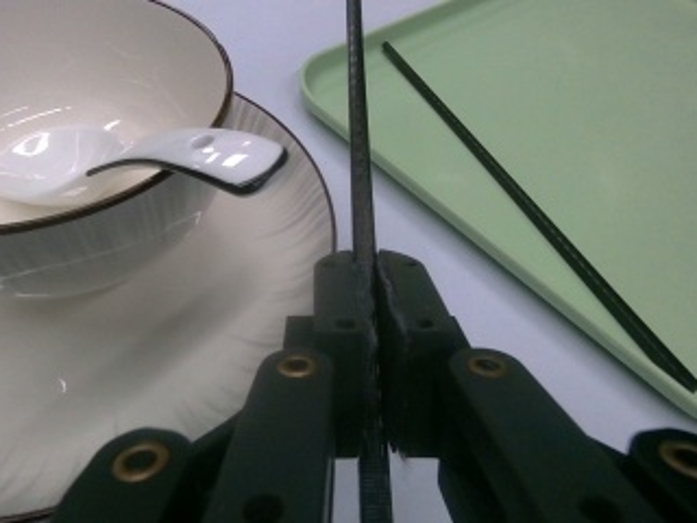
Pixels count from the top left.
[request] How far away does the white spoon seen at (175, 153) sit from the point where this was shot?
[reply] about 0.110 m
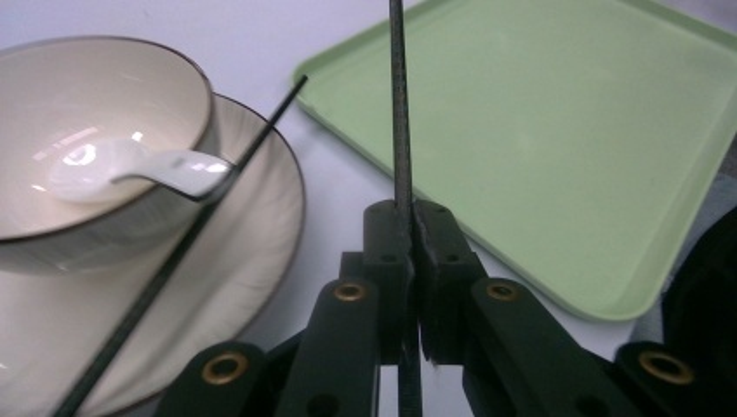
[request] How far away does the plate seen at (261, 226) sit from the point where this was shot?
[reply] about 0.201 m
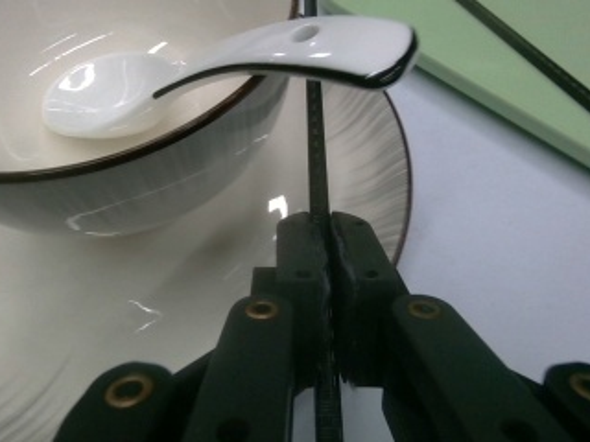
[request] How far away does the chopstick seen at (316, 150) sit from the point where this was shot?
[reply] about 0.116 m
